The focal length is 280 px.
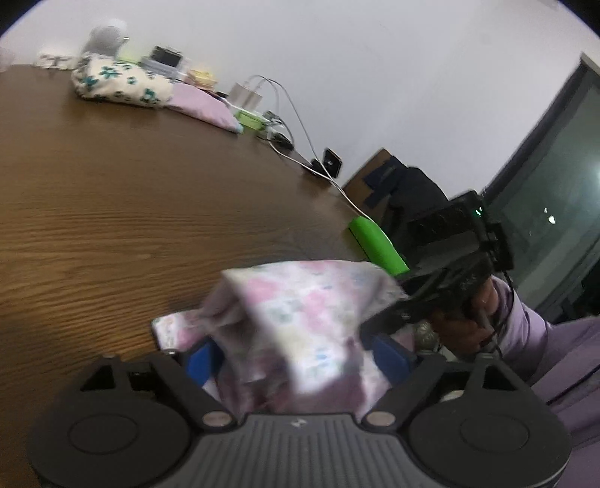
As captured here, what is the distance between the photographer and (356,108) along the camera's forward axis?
0.978m

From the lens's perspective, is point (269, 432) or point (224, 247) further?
point (224, 247)

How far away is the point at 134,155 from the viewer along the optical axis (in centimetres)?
24.7

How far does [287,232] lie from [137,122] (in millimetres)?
271

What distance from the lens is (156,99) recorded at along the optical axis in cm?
34.7

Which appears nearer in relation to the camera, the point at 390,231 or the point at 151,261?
the point at 151,261

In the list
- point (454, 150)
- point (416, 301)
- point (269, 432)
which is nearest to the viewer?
point (269, 432)

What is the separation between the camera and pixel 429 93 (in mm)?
1054

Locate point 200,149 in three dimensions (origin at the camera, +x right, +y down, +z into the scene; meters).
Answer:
(-0.147, -0.179, 0.361)

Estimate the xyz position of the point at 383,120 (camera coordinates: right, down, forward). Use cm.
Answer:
(37.8, -70.9, 113.0)

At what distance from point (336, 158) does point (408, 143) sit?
746 millimetres

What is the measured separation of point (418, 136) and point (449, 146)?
0.158 metres

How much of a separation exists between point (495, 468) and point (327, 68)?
1.019 metres

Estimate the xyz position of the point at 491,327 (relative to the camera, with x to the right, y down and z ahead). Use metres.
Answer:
(0.208, 0.060, 0.252)

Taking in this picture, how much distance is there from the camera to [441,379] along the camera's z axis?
0.079 metres

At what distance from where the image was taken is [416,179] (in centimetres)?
94.8

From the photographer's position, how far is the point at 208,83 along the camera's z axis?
0.547 m

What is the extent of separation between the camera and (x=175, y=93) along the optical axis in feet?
1.349

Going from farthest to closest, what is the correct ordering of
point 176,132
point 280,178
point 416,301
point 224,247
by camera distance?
point 280,178, point 176,132, point 224,247, point 416,301

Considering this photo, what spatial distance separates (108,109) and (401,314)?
44.7 cm

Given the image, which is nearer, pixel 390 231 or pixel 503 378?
pixel 503 378

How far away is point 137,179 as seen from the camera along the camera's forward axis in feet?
0.742

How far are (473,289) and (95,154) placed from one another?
37.3 centimetres
